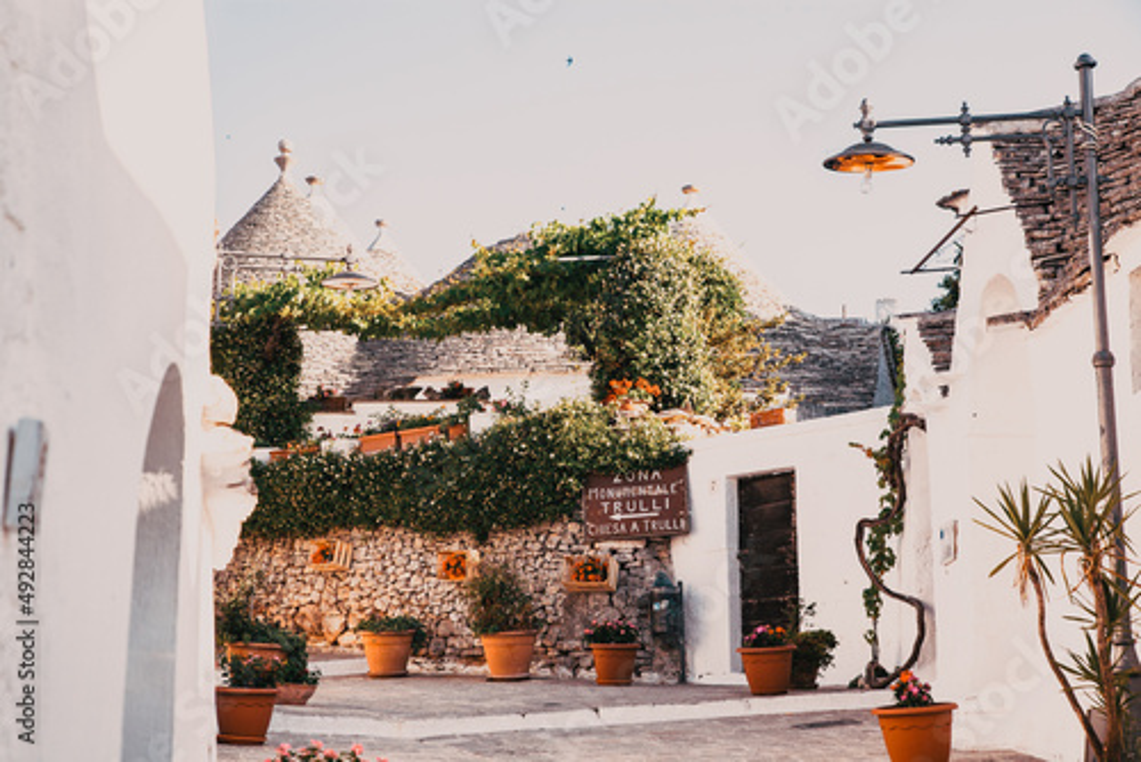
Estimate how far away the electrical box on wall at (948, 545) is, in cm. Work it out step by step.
Opposite edges: (948, 521), (948, 564)
Actual size ≈ 33.9 cm
Size in pixels = 564 - 521 = 43 px
Focal length ≈ 1350 px
Depth = focal length * actual size / size in pixels = 1350 * 33.9 / 43 = 1064.3 cm
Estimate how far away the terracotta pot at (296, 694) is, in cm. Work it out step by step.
Opposite edges: (276, 688), (316, 690)
Actual size ≈ 35.6 cm
Size in pixels = sqrt((316 - 276)^2 + (690 - 688)^2) = 40 px
Depth = focal length * actual size / size in pixels = 1350 * 35.6 / 40 = 1201.5 cm
